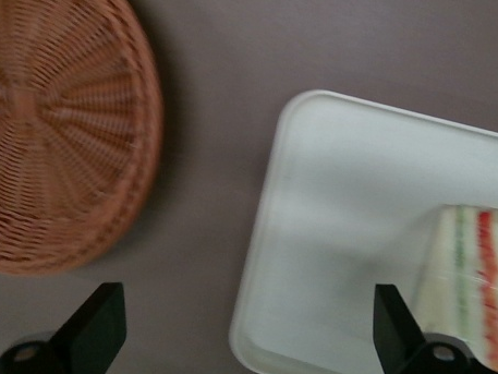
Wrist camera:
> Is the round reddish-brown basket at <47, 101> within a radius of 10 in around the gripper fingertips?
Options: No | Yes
No
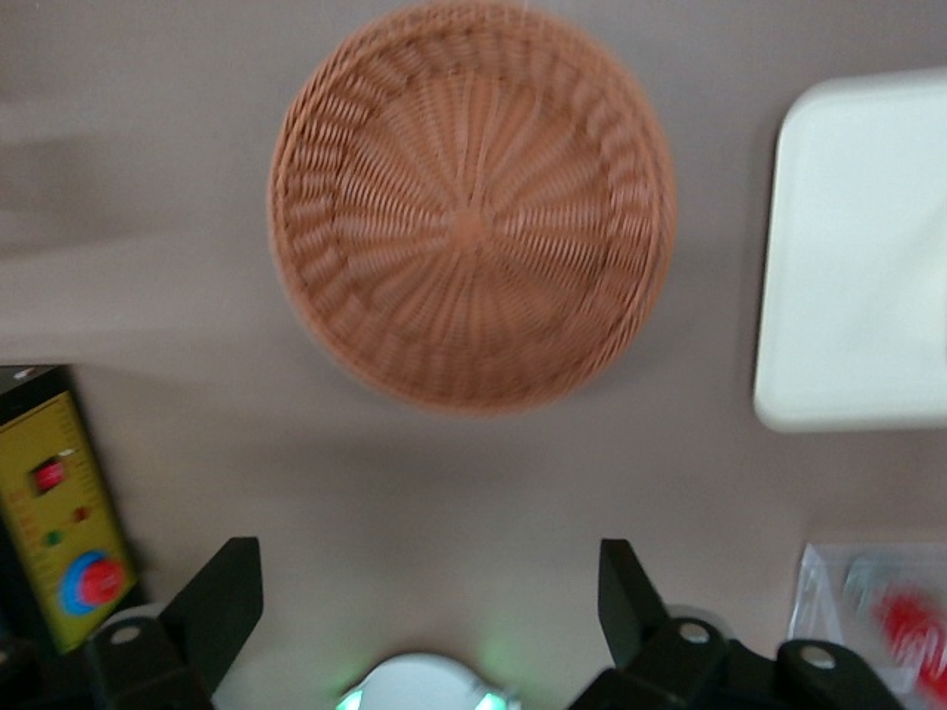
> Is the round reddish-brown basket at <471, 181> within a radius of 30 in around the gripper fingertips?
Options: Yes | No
Yes
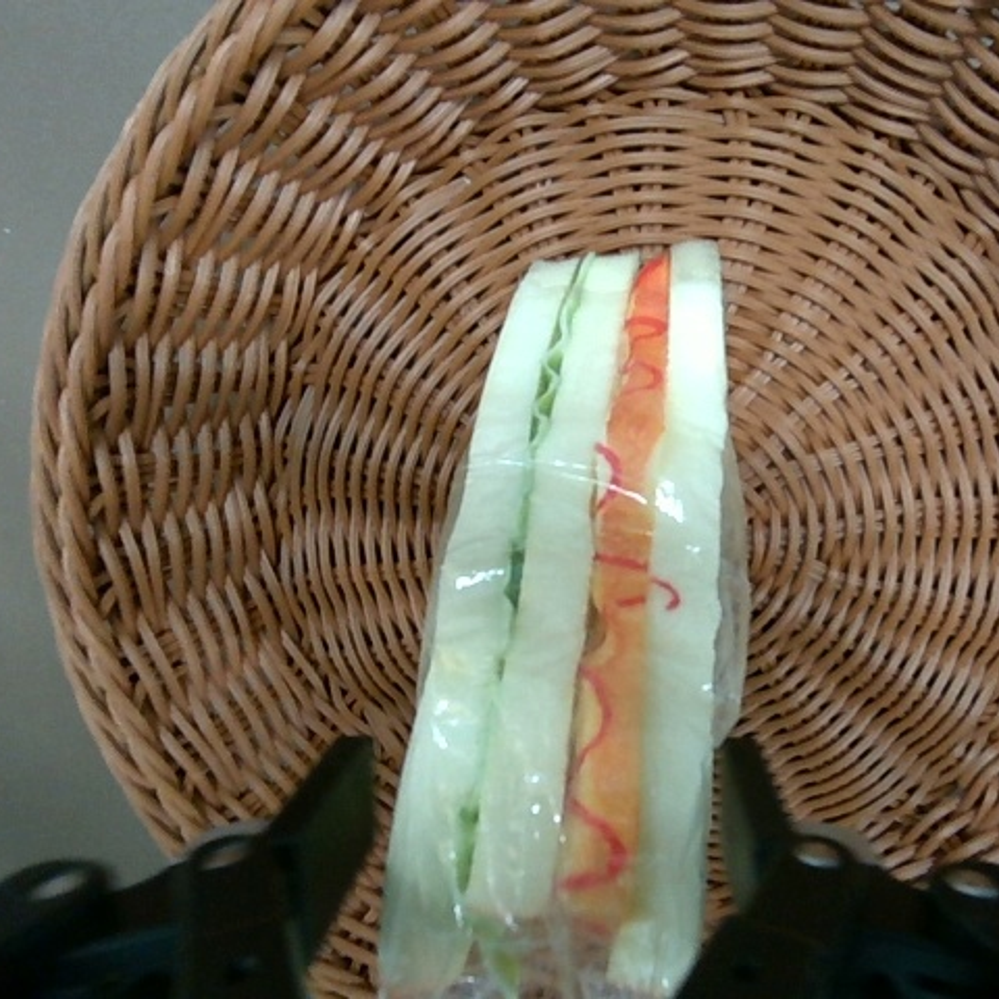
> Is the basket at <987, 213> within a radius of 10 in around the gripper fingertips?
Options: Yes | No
Yes
